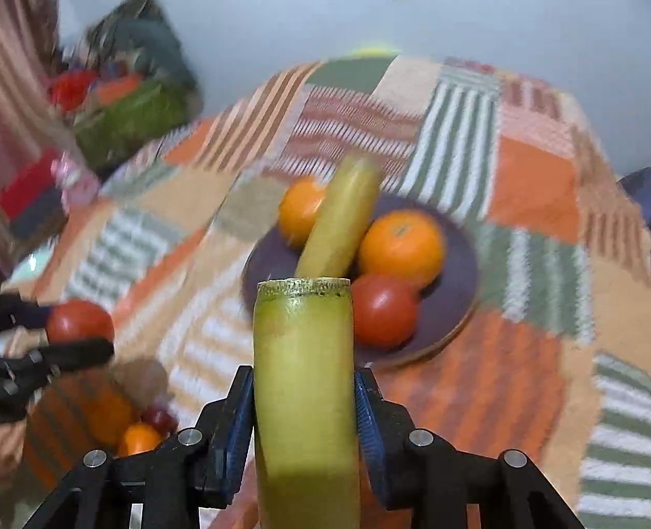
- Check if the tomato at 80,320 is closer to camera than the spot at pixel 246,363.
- Yep.
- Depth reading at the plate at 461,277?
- 22.5 centimetres.
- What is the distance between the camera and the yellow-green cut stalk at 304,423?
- 8.7 centimetres.
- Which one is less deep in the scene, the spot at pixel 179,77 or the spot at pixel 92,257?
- The spot at pixel 92,257.
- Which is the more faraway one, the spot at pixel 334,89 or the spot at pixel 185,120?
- The spot at pixel 185,120.
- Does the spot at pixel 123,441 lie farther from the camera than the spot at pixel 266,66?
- Nope.
